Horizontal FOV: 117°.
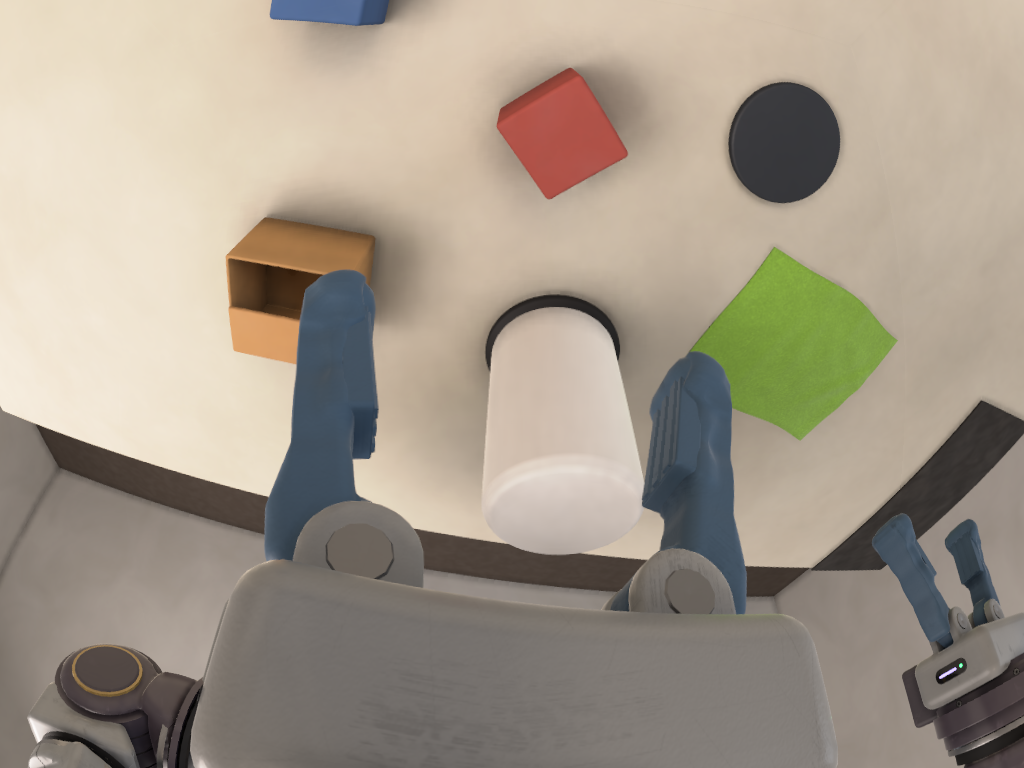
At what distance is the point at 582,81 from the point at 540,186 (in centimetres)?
7.2

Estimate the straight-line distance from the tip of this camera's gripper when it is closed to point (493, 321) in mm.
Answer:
315

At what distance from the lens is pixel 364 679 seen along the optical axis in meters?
0.04

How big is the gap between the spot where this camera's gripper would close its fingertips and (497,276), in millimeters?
293

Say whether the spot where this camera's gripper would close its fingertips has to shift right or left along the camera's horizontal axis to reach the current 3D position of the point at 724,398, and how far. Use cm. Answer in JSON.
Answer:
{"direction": "right", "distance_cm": 4.8}

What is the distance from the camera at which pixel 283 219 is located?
1.202ft

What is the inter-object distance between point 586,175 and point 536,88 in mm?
73

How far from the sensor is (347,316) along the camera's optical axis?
98 mm

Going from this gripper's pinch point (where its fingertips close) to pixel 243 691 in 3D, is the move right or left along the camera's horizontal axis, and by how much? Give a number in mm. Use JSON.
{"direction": "left", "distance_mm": 26}

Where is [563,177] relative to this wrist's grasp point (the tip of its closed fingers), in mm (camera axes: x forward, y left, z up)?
(167, -29, 118)

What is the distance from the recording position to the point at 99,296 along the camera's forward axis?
0.41 meters

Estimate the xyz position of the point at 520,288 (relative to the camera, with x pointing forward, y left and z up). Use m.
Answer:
(0.411, -0.007, 0.079)

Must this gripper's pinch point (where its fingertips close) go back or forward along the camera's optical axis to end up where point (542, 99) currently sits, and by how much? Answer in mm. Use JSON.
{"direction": "forward", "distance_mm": 135}

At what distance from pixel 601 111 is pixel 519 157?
57 millimetres

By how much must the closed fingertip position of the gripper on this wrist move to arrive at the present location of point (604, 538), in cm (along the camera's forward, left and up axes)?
(21.2, -6.2, -11.8)

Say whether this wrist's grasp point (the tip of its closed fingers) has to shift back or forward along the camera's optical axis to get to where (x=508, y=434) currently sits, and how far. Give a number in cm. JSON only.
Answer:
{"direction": "forward", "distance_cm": 19.7}

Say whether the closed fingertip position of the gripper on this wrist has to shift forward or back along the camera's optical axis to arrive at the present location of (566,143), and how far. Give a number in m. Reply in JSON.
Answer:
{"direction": "forward", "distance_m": 0.153}

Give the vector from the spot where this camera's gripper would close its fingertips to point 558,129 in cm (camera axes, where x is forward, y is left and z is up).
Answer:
(14.7, -2.5, 14.1)

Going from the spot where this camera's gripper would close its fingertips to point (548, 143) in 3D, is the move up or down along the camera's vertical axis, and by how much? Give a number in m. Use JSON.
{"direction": "up", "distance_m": 0.134}

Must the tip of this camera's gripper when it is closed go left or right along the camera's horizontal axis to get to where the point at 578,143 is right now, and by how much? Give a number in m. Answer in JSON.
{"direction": "right", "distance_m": 0.037}
